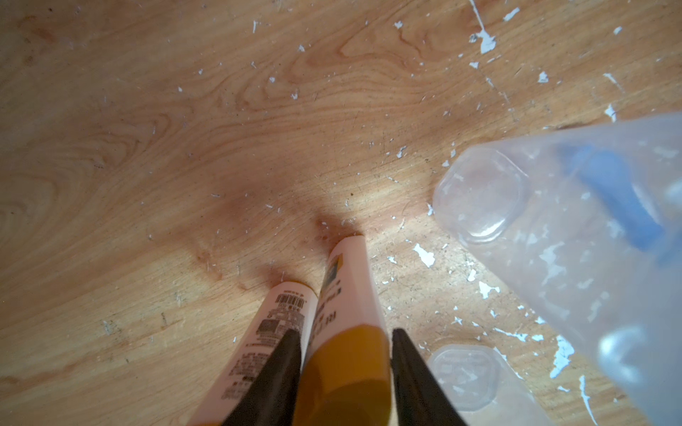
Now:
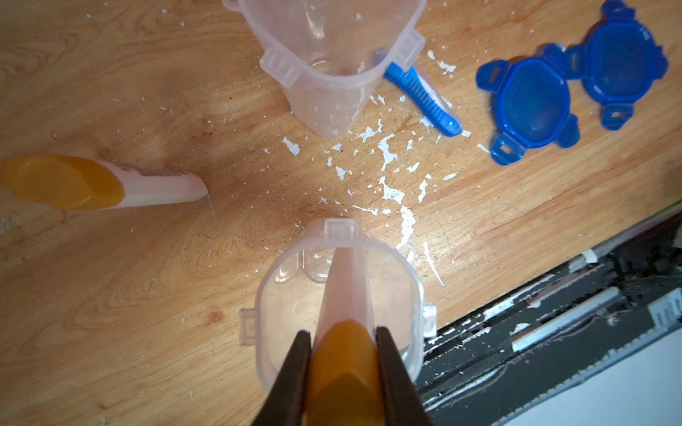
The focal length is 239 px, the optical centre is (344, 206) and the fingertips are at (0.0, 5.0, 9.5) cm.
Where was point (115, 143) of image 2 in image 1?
[215, 246]
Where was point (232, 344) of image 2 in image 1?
out of view
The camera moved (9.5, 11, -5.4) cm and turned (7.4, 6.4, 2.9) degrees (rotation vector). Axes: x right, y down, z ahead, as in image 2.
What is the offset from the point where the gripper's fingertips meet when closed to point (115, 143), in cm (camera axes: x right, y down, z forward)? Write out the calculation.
Same point in image 1: (215, 246)
Lens distortion: small
With the camera's turn undone = (215, 246) rotated by (-7.4, -6.4, -2.9) degrees = (176, 291)
Disparity in y = 291 - 143 = 148 px
Pixels from centre = 291 - 206 = 85 px
Depth = (focal length × move down - pixels from centre × move ahead) / disparity = (239 × 11 - 85 × (-5.4)) / 148 = (2629 - (-459)) / 148 = 3088 / 148 = 20.9 cm
Right of the camera ≈ -20.1 cm
Down from the camera ≈ -5.1 cm
From the fingertips = (right, down, depth) - fingertips = (-20.1, -5.1, 20.9) - (0.0, 5.0, 9.5) = (-20.1, -10.1, 11.4) cm
Between the fingers? no
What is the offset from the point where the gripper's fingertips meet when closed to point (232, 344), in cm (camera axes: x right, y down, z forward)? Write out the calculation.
Same point in image 1: out of view, so can't triangulate
Depth ≈ 23.9 cm
Right of the camera ≈ -11.3 cm
Down from the camera ≈ 12.9 cm
From the fingertips = (right, down, depth) - fingertips = (-11.3, 12.9, 23.9) - (0.0, 5.0, 9.5) = (-11.3, 7.9, 14.4) cm
Between the fingers? no
